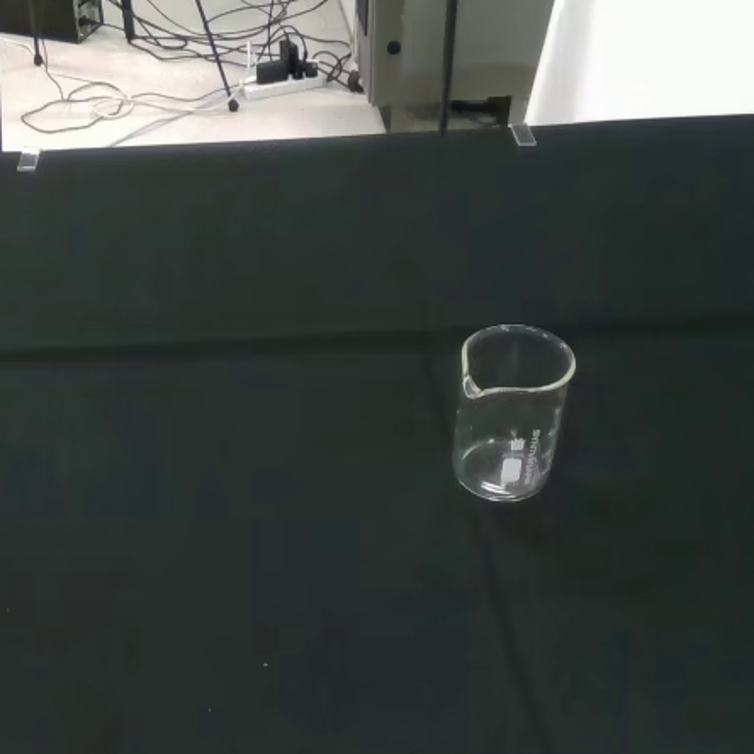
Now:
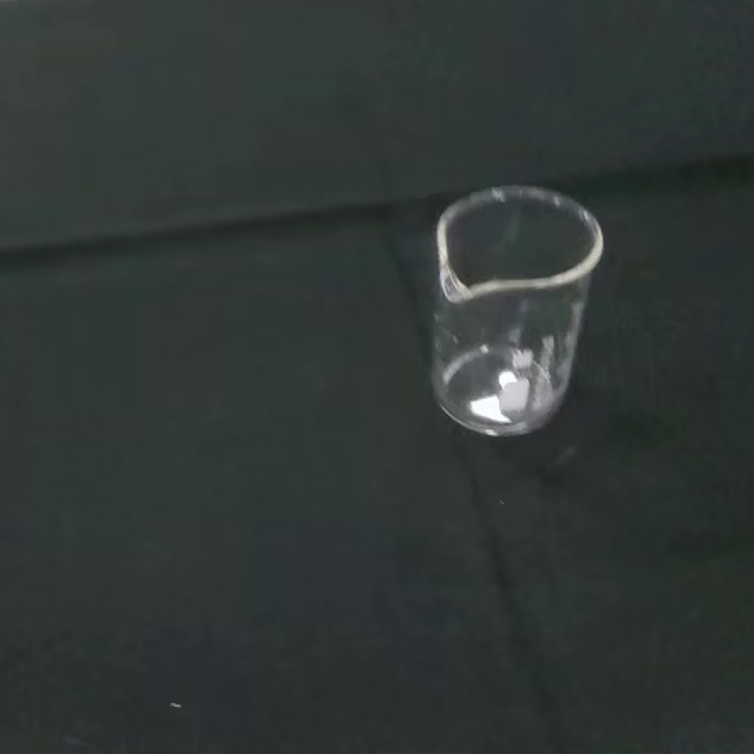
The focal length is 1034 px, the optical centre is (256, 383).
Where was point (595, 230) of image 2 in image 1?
[570, 356]
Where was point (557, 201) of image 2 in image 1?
[545, 335]
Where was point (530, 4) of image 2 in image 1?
[537, 189]
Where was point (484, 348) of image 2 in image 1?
[491, 440]
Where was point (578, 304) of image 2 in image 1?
[558, 409]
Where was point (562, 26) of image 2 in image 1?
[561, 208]
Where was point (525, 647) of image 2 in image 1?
[511, 646]
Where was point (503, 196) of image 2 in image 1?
[508, 329]
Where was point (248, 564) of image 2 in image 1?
[314, 579]
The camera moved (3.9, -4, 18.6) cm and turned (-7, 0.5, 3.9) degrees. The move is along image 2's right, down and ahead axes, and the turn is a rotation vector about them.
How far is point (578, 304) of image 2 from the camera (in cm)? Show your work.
In image 1: (558, 409)
Lens distortion: small
With the camera's turn undone = (558, 409) rotated by (7, -0.5, -3.9) degrees = (547, 262)
Disparity in y = 262 − 304 = -42 px
Pixels from centre = 262 − 383 = -121 px
Depth = (focal length × move down − pixels from centre × move ahead) ÷ disparity = (1034 × (-4) − (-121) × 18.6) ÷ (-42) = (-4136 − (-2250.6)) ÷ (-42) = -1885.4 ÷ (-42) = 44.9 cm
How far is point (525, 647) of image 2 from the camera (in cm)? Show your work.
In image 1: (511, 646)
Lens distortion: small
With the camera's turn undone = (511, 646) rotated by (7, -0.5, -3.9) degrees = (509, 498)
Disparity in y = 498 − 647 = -149 px
Pixels from centre = 498 − 383 = 115 px
Depth = (focal length × move down − pixels from centre × move ahead) ÷ disparity = (1034 × (-4) − 115 × 18.6) ÷ (-149) = (-4136 − 2139) ÷ (-149) = -6275 ÷ (-149) = 42.1 cm
